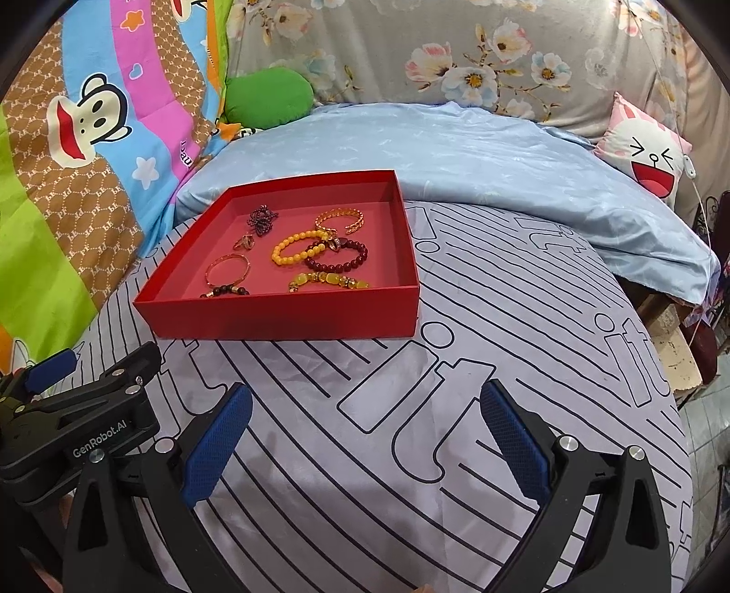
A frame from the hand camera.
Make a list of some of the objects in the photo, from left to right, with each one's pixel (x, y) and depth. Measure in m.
1. red box: [169, 302]; 0.181 m
2. dark beaded bracelet: [230, 288]; 0.254 m
3. gold ring: [247, 241]; 0.310 m
4. dark beaded bracelet: [261, 219]; 0.339 m
5. green pillow: [269, 98]; 0.741 m
6. gold bracelet: [315, 250]; 0.279 m
7. dark beaded bracelet: [316, 266]; 0.269 m
8. gold bracelet: [332, 278]; 0.251 m
9. gold bracelet: [352, 227]; 0.319 m
10. light blue blanket: [449, 153]; 0.450 m

